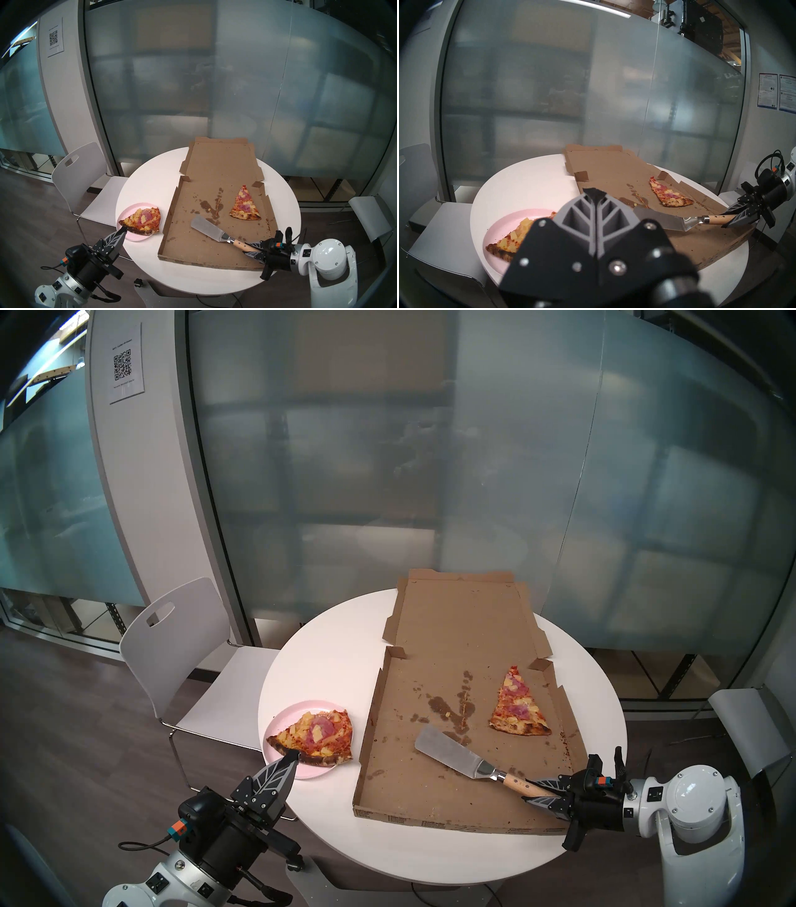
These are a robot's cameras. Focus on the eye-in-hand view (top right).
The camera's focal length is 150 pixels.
[request] For this image, determine the depth of the pizza slice located at [512, 238]. [mm]
[reply] The camera is 257 mm from the pizza slice located at [512, 238].
[request] Tell me how far into the scene the point at [590, 86] sits, measured from the camera. [mm]
[reply] Depth: 948 mm.
[request] Can you see whether the point at [492, 280] or the point at [491, 103] is farther from the camera?
[reply] the point at [491, 103]
[request] What is the range offset of the point at [717, 27] behind the point at [707, 232], in mm?
[reply] About 750 mm further away.
